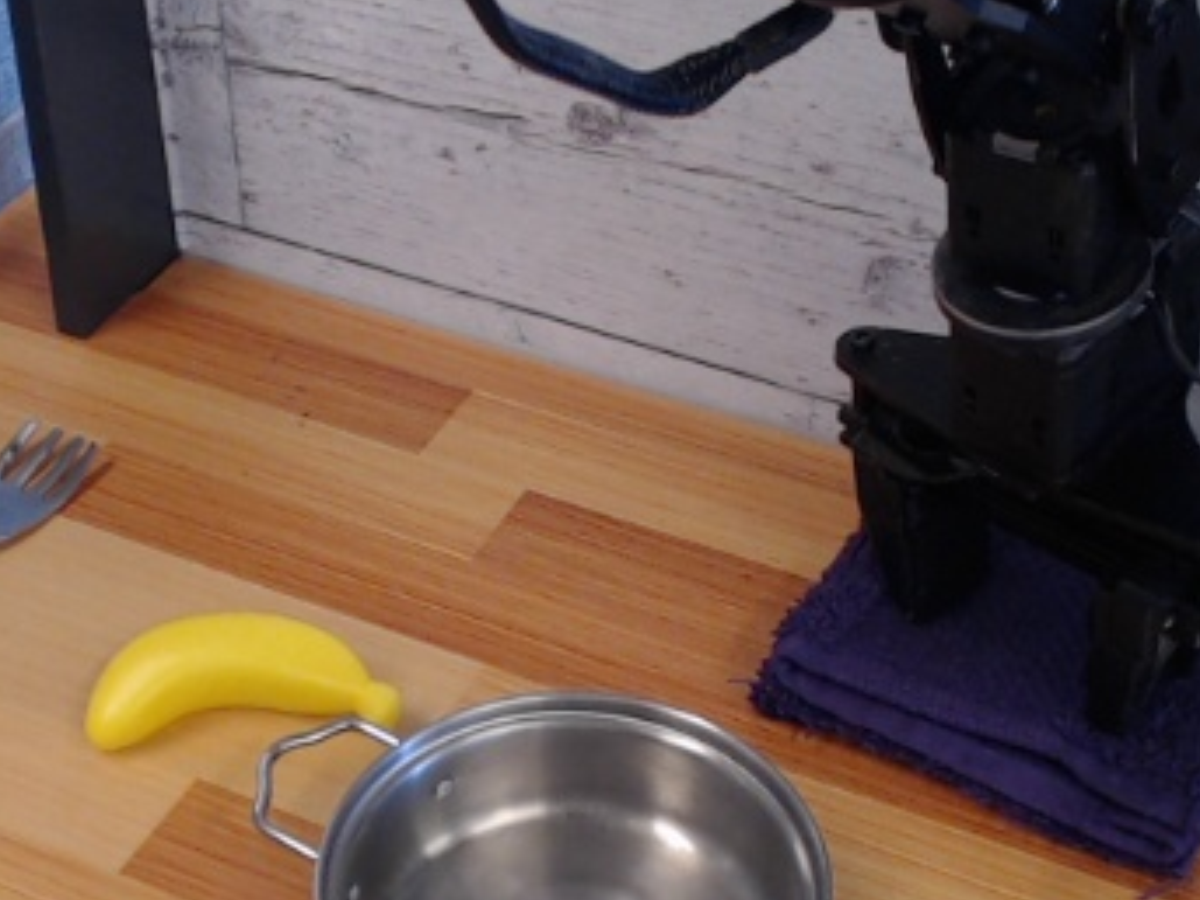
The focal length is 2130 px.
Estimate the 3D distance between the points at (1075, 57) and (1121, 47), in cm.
1.7
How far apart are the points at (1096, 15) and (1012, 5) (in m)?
0.023
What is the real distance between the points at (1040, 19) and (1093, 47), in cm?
2.5
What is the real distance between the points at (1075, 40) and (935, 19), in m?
0.022
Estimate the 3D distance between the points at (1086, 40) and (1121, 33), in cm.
1.2
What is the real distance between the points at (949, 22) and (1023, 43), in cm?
1.2
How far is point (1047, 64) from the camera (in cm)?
35.2
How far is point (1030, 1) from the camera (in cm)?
32.5
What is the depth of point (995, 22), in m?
0.319
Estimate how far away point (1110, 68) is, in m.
0.349
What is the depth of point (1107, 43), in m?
0.343
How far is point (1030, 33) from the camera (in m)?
0.320
